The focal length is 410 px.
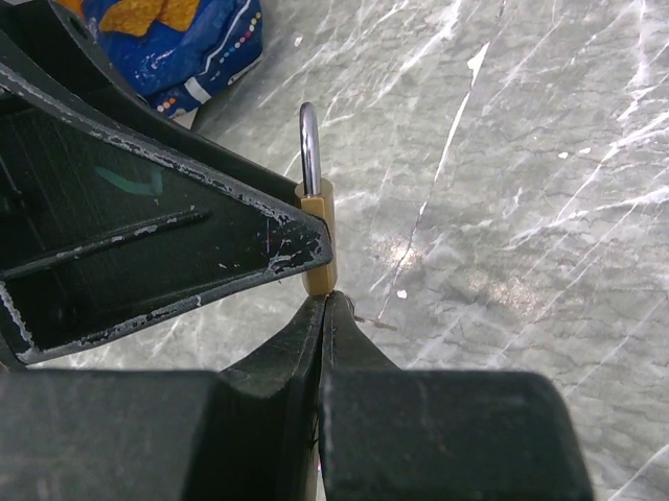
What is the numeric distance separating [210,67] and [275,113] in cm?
6.6

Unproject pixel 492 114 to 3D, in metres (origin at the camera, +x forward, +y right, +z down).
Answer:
(0.255, 0.094, -0.084)

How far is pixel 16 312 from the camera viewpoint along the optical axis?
97 mm

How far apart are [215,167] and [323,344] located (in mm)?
83

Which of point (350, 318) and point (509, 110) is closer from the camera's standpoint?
point (350, 318)

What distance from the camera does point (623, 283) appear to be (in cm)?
19.8

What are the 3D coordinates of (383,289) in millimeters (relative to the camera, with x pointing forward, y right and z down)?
(265, 26, 27)

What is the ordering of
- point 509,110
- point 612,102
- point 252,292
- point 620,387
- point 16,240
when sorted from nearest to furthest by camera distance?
point 16,240 < point 620,387 < point 612,102 < point 509,110 < point 252,292

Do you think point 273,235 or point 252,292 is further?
point 252,292

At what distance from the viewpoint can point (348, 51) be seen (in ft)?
1.100

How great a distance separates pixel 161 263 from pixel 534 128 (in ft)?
0.719

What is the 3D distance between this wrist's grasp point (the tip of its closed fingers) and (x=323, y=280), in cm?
2.1

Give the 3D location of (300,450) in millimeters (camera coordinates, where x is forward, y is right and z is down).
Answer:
(64, -7, 32)

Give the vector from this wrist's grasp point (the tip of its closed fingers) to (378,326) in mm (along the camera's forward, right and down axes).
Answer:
(111, 28, 31)

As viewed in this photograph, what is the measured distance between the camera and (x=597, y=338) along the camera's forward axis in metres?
0.198

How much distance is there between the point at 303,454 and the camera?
0.067m

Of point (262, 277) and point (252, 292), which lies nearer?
point (262, 277)

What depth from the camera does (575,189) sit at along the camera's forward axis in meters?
0.220

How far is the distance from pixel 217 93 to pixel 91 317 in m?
0.360

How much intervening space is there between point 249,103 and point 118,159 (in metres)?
0.306

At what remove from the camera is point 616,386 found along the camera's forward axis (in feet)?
0.621

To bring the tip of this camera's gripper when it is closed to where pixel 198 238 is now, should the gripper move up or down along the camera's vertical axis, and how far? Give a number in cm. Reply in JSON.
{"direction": "up", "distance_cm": 2.1}

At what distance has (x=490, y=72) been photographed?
0.264 meters

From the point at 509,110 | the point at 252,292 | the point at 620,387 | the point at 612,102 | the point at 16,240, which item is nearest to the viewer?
the point at 16,240

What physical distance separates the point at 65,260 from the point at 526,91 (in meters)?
0.253

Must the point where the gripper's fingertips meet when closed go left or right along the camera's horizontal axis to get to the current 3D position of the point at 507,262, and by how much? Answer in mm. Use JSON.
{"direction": "right", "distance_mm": 98}

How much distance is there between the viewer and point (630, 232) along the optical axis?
20.1 centimetres
